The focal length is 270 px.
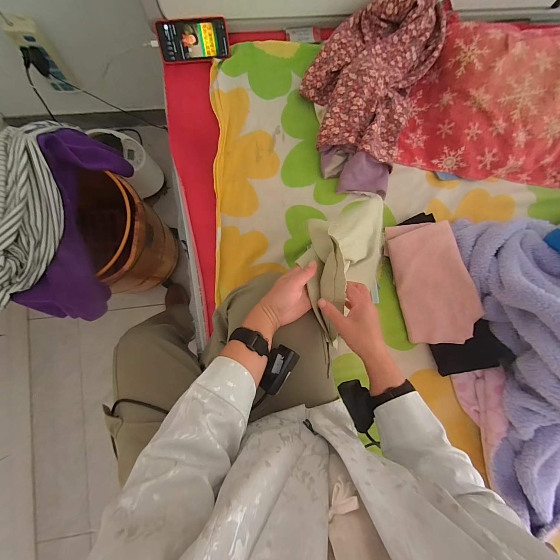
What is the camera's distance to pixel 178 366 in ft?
1.742

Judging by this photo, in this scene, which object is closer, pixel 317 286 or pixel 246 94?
pixel 317 286

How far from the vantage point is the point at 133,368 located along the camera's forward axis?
1.680 feet

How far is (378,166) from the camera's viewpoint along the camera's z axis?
2.009 feet

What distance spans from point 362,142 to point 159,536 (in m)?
0.663

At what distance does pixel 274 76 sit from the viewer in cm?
63.1

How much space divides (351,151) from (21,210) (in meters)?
0.679

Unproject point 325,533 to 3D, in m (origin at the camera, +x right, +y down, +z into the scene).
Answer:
(0.034, 0.193, 0.208)

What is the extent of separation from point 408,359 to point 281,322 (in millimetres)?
365

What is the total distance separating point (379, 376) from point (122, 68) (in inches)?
47.43

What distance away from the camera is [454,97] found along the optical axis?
0.612m

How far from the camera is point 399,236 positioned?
58.8cm

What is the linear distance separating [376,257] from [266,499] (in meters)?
0.453

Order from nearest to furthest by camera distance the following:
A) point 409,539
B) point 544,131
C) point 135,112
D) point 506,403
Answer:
point 409,539
point 506,403
point 544,131
point 135,112

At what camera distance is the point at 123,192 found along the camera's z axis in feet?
2.026

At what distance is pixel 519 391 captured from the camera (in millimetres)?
535

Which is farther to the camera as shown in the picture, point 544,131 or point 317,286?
point 544,131

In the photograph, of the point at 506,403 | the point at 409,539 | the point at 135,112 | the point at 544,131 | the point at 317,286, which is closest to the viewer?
the point at 409,539

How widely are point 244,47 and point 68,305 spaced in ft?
2.312

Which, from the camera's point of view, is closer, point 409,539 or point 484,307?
point 409,539

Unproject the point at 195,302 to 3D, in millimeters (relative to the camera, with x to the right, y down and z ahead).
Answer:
(-189, 51, 608)

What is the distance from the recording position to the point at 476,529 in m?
0.200

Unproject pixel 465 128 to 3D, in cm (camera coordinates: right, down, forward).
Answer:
(42.0, -34.3, 61.4)
